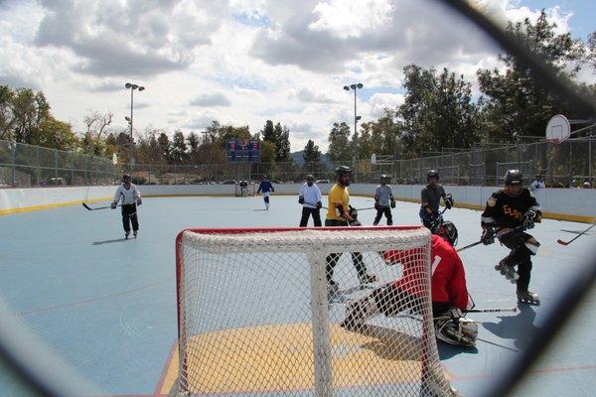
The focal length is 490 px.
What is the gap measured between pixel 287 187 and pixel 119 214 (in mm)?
25783

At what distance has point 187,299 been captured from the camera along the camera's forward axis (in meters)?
3.33

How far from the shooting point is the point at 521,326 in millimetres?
4812

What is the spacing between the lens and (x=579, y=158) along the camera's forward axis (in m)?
15.1

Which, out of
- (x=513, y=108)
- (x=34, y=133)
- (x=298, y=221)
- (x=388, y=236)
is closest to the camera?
(x=388, y=236)

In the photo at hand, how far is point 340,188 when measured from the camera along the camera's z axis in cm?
677

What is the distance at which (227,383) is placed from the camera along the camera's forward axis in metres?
3.25

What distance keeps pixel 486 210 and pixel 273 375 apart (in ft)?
12.2

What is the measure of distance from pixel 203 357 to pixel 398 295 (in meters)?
1.38

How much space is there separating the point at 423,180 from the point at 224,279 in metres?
26.5

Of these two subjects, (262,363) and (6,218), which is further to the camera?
(6,218)

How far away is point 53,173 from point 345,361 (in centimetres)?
2477

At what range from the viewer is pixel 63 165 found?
26000mm

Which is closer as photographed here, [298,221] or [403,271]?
[403,271]

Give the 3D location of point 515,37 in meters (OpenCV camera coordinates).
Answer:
(3.63, -2.70, 8.23)

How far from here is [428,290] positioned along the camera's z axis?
3.40 metres

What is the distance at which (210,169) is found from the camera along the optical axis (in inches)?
1741

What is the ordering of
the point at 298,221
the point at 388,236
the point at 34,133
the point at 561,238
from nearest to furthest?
the point at 388,236
the point at 561,238
the point at 298,221
the point at 34,133

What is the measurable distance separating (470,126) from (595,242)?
39.5 metres

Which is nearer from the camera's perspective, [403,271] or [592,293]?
[403,271]

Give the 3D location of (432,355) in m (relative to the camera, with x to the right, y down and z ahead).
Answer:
(0.91, 1.06, 3.31)

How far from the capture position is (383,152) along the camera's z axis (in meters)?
65.2

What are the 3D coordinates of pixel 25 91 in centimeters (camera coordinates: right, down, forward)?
(-2618, -1025, 4728)
